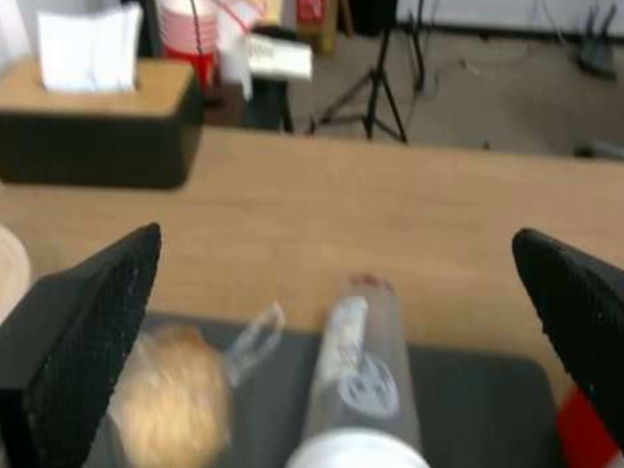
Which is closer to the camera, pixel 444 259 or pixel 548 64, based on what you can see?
pixel 444 259

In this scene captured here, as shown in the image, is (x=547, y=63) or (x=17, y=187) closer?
(x=17, y=187)

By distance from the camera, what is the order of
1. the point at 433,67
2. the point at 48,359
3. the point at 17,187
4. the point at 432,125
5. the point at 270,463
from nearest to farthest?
the point at 48,359 < the point at 270,463 < the point at 17,187 < the point at 432,125 < the point at 433,67

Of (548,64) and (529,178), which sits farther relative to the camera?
(548,64)

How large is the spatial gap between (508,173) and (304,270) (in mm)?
281

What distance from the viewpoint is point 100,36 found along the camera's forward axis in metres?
0.487

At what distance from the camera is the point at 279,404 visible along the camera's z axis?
348 mm

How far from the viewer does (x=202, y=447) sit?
295 mm

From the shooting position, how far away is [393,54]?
231.1 centimetres

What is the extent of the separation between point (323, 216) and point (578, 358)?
384 millimetres

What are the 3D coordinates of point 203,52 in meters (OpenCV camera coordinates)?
(-0.222, -0.278, 0.868)

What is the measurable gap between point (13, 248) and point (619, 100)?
2547mm

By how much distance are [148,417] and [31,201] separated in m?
0.309

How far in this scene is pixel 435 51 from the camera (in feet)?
7.673

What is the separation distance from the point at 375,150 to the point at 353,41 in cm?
200.0

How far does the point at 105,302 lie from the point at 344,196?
16.55 inches

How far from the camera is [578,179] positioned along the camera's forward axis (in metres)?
0.533

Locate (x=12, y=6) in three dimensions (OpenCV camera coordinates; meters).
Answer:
(-0.359, -0.204, 0.497)

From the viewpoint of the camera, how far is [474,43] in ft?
7.923

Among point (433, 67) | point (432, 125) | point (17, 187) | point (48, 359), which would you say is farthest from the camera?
point (433, 67)

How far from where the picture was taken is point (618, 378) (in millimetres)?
87

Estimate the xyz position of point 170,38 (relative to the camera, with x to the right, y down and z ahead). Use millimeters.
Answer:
(-286, -295, 854)

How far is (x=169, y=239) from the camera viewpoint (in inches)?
17.73
